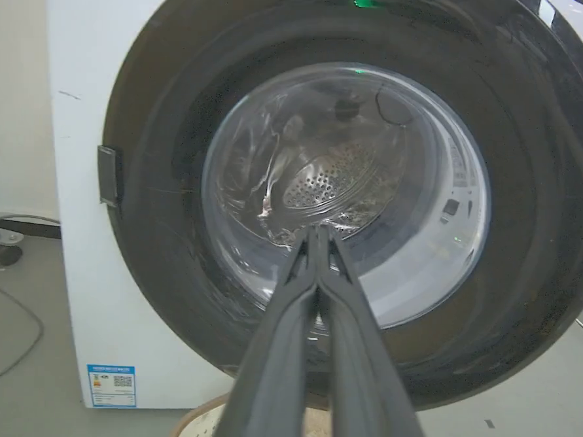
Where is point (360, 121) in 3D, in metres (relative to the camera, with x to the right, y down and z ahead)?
(0.090, -0.126, 0.409)

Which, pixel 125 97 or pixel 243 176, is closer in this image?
pixel 125 97

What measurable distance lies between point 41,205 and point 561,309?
1.18m

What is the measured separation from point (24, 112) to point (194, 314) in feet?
2.58

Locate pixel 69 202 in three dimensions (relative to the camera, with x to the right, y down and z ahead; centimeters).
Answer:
(-25.6, -1.8, 38.9)

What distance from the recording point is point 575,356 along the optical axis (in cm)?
92.2

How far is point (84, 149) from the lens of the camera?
0.36m

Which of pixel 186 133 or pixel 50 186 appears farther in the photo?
pixel 50 186

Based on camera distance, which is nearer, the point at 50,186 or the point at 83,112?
the point at 83,112

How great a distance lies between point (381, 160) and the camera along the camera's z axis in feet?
1.47

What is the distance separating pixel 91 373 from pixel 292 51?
1.834ft

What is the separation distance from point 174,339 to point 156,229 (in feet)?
0.69

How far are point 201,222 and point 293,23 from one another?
253 mm

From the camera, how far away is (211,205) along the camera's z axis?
1.396 feet

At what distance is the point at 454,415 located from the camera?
688 mm

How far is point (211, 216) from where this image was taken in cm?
42.8

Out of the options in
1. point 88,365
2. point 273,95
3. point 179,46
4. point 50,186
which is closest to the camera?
point 179,46

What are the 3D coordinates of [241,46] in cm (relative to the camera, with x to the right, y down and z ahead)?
(-4.8, -16.4, 30.6)

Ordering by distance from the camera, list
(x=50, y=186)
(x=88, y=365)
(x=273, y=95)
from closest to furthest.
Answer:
(x=273, y=95) < (x=88, y=365) < (x=50, y=186)

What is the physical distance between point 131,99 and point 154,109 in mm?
22

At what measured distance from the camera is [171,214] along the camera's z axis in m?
0.39

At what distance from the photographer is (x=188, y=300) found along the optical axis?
1.372 feet

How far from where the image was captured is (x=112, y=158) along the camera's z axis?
337mm
